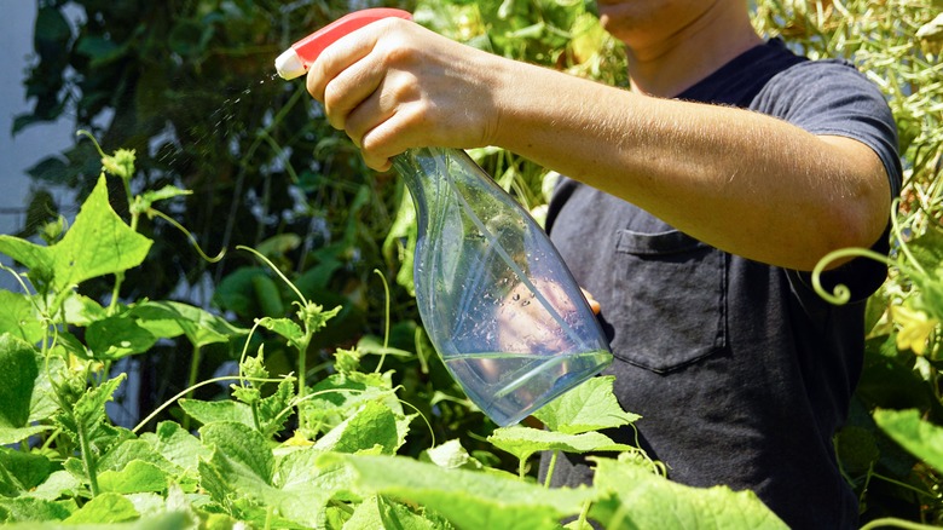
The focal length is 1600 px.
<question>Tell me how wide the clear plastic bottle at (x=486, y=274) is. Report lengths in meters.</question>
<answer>0.096</answer>
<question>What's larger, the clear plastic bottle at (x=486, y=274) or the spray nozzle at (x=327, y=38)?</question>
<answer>clear plastic bottle</answer>
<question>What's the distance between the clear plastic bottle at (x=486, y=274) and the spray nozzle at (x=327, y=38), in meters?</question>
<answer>0.184</answer>
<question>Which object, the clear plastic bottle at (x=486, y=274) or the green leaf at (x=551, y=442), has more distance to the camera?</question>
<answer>clear plastic bottle</answer>
